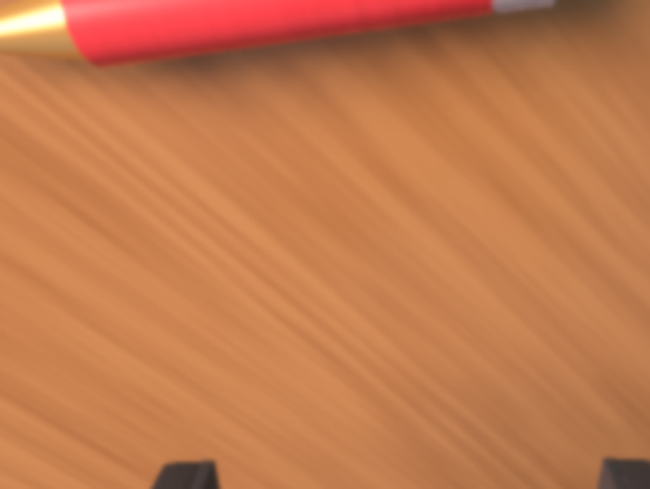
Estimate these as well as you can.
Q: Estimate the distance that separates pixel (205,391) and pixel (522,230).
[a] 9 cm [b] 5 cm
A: [a]
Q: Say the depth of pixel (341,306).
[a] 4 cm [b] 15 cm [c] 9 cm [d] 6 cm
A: [b]
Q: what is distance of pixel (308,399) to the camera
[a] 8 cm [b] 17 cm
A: [b]
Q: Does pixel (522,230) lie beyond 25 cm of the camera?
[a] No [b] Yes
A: [a]
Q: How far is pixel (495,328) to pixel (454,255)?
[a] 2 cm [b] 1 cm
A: [a]
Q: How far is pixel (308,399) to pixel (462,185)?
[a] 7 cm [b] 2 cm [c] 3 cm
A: [a]
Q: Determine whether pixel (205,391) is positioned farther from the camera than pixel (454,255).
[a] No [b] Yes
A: [b]
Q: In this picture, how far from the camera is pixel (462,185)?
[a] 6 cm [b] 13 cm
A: [b]
